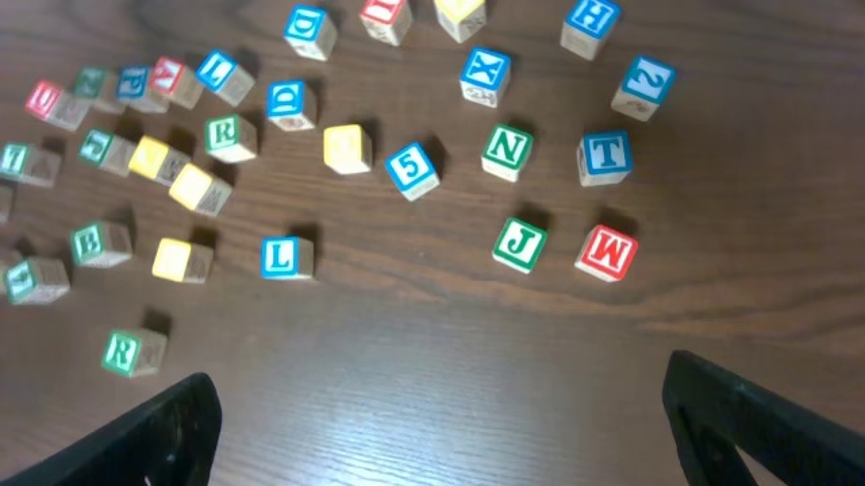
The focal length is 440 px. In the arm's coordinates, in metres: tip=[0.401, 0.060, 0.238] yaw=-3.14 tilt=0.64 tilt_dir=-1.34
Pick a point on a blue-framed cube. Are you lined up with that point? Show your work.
Blue-framed cube: pixel (412, 174)
Spot straight below the gripper: (483, 347)
Error right in the picture ≈ -0.050 m
Error up in the picture ≈ 0.128 m
Picture right, in the arm's axes = (cos(yaw), sin(yaw)) = (cos(-3.14), sin(-3.14)) = (-1.000, -0.002)
Picture up, in the arm's axes = (-sin(yaw), cos(yaw)) = (0.002, -1.000)
Move = error right × picture right + error up × picture up = -0.050 × (-1.000, -0.002) + 0.128 × (0.002, -1.000) = (0.050, -0.128) m
New position = tip + move = (0.401, 0.060) + (0.050, -0.128) = (0.451, -0.068) m
Distance to move = √(0.050² + (-0.128)²) = 0.137 m
Lined up (within 0.02 m)? 0.137 ≥ 0.02, so no
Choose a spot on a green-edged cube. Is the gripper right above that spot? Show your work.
Green-edged cube: pixel (521, 242)
Spot straight below the gripper: (483, 347)
Error right in the picture ≈ 0.029 m
Error up in the picture ≈ 0.075 m
Picture right, in the arm's axes = (cos(yaw), sin(yaw)) = (cos(-3.14), sin(-3.14)) = (-1.000, -0.002)
Picture up, in the arm's axes = (-sin(yaw), cos(yaw)) = (0.002, -1.000)
Move = error right × picture right + error up × picture up = 0.029 × (-1.000, -0.002) + 0.075 × (0.002, -1.000) = (-0.029, -0.075) m
New position = tip + move = (0.401, 0.060) + (-0.029, -0.075) = (0.372, -0.015) m
Distance to move = √((-0.029)² + (-0.075)²) = 0.080 m
Lined up (within 0.02 m)? 0.080 ≥ 0.02, so no
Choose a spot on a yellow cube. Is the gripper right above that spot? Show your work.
Yellow cube: pixel (346, 141)
Spot straight below the gripper: (483, 347)
Error right in the picture ≈ -0.103 m
Error up in the picture ≈ 0.158 m
Picture right, in the arm's axes = (cos(yaw), sin(yaw)) = (cos(-3.14), sin(-3.14)) = (-1.000, -0.002)
Picture up, in the arm's axes = (-sin(yaw), cos(yaw)) = (0.002, -1.000)
Move = error right × picture right + error up × picture up = -0.103 × (-1.000, -0.002) + 0.158 × (0.002, -1.000) = (0.103, -0.158) m
New position = tip + move = (0.401, 0.060) + (0.103, -0.158) = (0.504, -0.098) m
Distance to move = √(0.103² + (-0.158)²) = 0.189 m
Lined up (within 0.02 m)? 0.189 ≥ 0.02, so no
